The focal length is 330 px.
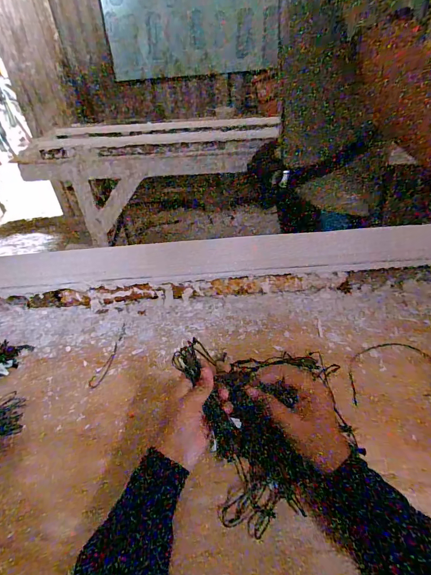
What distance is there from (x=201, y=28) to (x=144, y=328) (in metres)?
1.936

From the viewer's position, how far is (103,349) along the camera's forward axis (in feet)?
1.843

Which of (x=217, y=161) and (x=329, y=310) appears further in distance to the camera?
(x=217, y=161)

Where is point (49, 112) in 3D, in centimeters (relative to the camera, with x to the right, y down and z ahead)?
(-92.4, -97.2, 184.6)

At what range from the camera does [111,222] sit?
1.477 meters

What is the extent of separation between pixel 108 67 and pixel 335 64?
70.49 inches

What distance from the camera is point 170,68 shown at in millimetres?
1938

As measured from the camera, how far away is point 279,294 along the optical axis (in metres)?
0.640

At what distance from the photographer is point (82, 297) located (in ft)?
2.064

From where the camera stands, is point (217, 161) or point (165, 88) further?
point (165, 88)

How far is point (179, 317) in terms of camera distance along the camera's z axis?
0.614 m

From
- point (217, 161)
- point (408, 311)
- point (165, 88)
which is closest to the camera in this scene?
point (408, 311)

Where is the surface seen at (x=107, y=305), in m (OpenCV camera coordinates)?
(-0.211, 0.035, 0.644)

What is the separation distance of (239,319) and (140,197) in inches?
38.42

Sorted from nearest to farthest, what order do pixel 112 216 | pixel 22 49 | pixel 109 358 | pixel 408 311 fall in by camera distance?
pixel 109 358, pixel 408 311, pixel 112 216, pixel 22 49

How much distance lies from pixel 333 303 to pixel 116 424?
427mm

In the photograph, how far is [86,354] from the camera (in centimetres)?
55.3

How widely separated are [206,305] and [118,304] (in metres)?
0.173

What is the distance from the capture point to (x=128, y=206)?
143.2cm

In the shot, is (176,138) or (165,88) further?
(165,88)

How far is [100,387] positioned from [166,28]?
202.9 centimetres

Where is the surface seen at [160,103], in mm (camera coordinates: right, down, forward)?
(-327, -1087, 1990)

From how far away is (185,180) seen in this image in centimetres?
130.4
